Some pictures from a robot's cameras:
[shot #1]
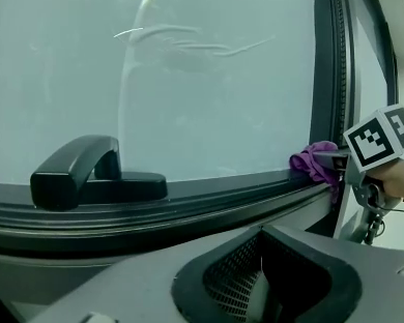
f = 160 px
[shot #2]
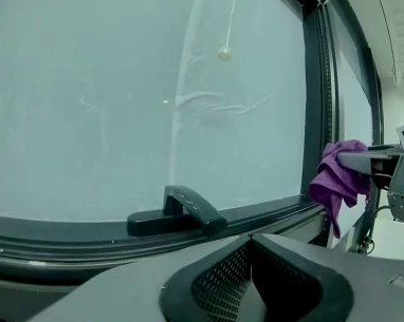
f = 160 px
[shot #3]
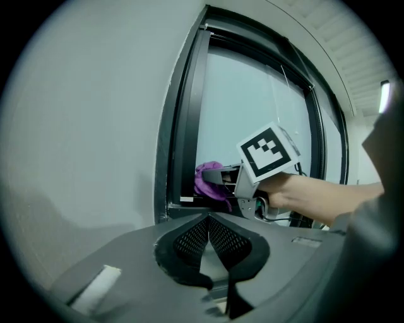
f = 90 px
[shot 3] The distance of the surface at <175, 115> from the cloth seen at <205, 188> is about 20.2 cm.
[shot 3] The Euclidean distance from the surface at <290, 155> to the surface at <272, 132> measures 3.7 cm.
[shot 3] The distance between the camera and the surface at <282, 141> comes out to 10.0 cm.
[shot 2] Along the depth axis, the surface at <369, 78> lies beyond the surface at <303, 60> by 56.6 cm.
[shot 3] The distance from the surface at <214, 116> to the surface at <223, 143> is 10.6 cm.
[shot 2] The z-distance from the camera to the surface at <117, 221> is 22.3 cm.
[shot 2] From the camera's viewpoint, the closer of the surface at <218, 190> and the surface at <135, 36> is the surface at <135, 36>.
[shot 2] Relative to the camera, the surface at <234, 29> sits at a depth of 27.0 cm.
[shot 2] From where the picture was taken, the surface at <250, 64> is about 29.6 cm away.
